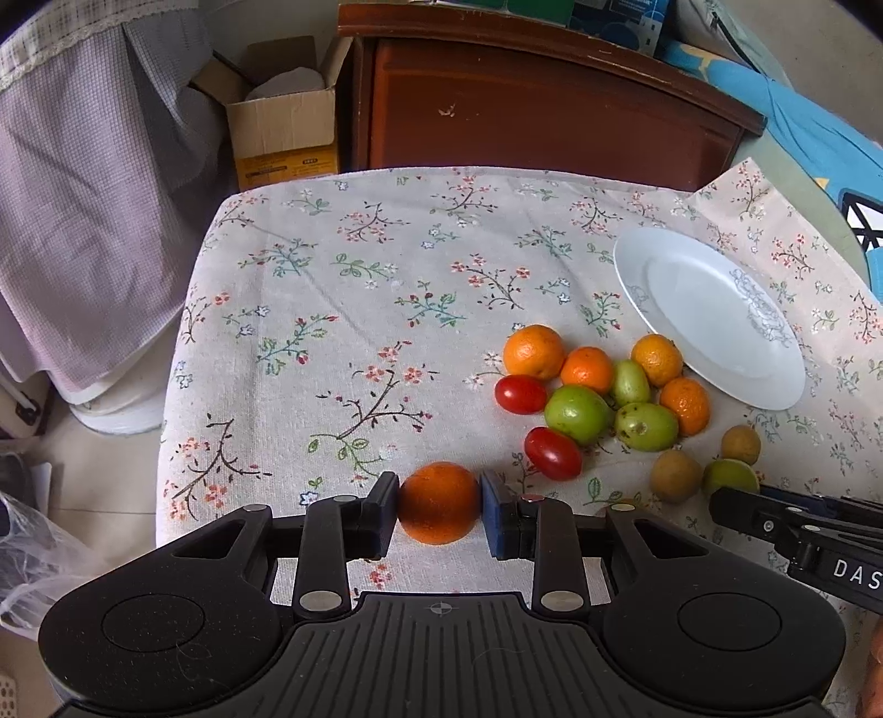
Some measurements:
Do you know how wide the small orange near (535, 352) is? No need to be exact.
The true width of the small orange near (535, 352) is 3 centimetres.
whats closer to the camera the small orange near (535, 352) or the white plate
Checking the small orange near (535, 352) against the white plate, the one with less depth is the small orange.
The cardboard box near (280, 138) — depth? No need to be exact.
In this image, the depth of the cardboard box near (280, 138) is roughly 38 centimetres.
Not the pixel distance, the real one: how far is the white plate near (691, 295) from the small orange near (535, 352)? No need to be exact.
The vector from the white plate near (691, 295) to the small orange near (535, 352) has a length of 20 centimetres.
